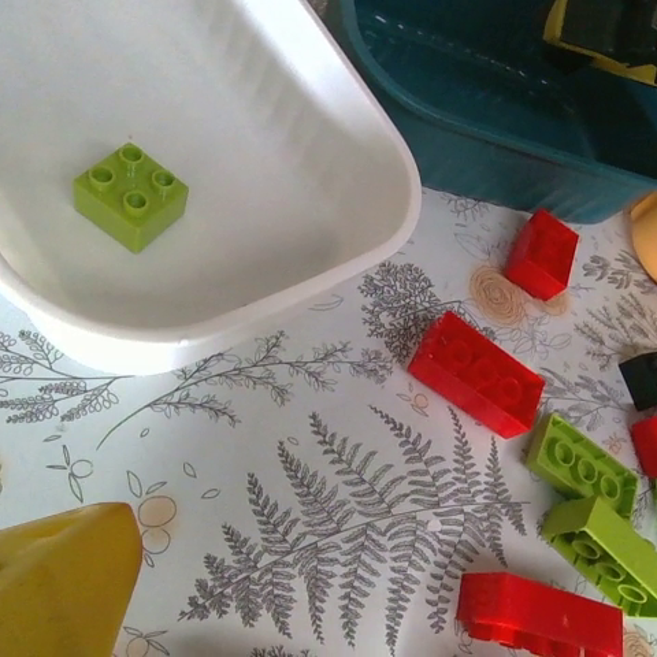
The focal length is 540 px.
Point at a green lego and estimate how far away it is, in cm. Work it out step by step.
Position in the image: (129, 195)
Edges: (103, 229), (155, 162)
Span in pixels = √((155 − 103)² + (229 − 162)²) = 85 px
Real span ≈ 3.5 cm
Depth = focal length × real span ÷ span in pixels = 540 × 3.5 ÷ 85 = 22.2 cm
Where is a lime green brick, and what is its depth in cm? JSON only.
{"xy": [597, 541], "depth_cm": 23.8}
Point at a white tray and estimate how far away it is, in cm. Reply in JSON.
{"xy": [238, 92], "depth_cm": 28.2}
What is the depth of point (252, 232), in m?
0.26
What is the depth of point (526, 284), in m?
0.32
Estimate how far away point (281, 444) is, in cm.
22.4
